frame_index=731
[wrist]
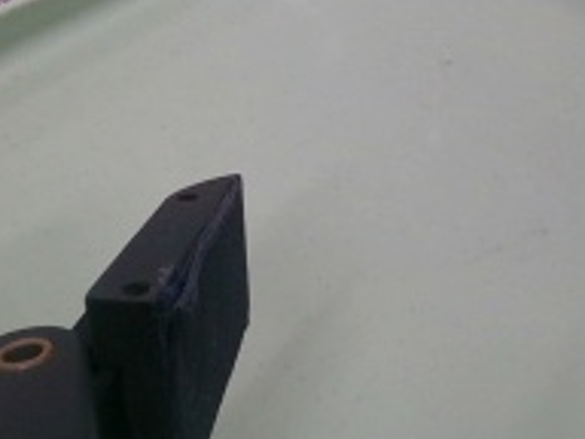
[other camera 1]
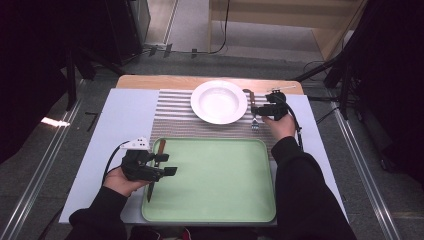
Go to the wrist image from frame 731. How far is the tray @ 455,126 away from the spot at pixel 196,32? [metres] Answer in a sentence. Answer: I get 0.089 m.
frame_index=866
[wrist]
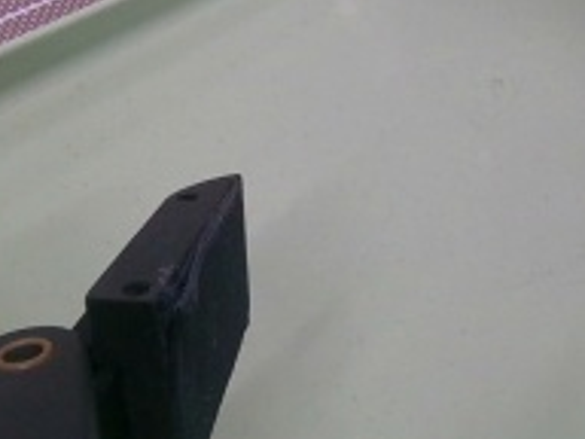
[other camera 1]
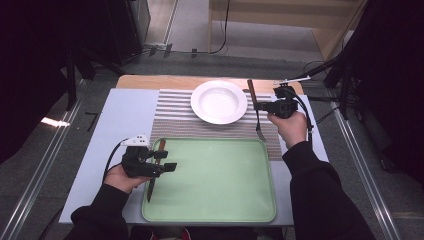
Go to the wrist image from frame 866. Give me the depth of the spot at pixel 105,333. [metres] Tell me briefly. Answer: Estimated at 0.074 m.
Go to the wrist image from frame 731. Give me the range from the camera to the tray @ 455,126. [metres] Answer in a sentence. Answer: The camera is 0.220 m from the tray @ 455,126.
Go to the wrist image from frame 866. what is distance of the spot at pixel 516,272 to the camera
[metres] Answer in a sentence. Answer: The depth is 0.189 m.
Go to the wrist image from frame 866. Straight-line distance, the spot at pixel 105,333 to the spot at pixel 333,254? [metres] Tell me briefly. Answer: 0.107 m or so.
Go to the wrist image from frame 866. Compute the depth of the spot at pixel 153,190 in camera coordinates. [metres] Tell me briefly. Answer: Estimated at 0.173 m.
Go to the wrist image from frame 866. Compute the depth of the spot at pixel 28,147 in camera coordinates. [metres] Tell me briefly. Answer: 0.170 m or so.
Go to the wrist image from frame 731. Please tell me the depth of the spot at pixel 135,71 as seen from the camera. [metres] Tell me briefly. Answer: Depth: 0.195 m.
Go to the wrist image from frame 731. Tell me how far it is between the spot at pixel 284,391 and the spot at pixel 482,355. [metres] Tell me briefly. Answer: Just about 0.056 m.
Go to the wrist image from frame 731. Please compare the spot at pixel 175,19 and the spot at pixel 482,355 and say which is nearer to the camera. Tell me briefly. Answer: Going with the spot at pixel 482,355.
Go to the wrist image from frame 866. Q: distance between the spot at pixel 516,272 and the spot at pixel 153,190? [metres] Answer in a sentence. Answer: They're about 0.105 m apart.
